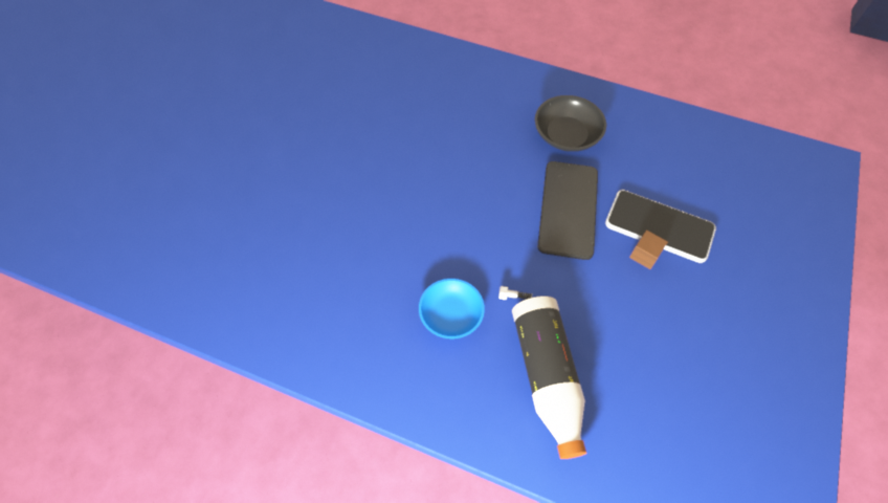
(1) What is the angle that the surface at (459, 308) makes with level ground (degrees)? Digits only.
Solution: 0
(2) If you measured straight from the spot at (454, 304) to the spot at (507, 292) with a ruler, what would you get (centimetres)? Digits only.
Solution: 7
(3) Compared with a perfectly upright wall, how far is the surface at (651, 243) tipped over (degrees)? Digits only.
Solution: 90
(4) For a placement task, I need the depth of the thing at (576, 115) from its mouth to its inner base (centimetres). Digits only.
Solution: 2
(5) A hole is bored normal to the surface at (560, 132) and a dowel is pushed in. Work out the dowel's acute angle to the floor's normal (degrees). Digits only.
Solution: 0
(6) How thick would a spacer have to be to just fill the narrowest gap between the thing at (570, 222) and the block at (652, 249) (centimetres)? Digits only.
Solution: 5
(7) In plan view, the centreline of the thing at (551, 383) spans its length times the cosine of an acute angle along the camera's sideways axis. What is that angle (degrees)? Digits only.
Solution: 81
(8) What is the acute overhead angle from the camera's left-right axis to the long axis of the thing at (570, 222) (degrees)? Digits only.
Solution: 80
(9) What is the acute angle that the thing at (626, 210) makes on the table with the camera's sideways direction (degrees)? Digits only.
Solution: 26
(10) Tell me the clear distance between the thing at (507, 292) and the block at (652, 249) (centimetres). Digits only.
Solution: 15
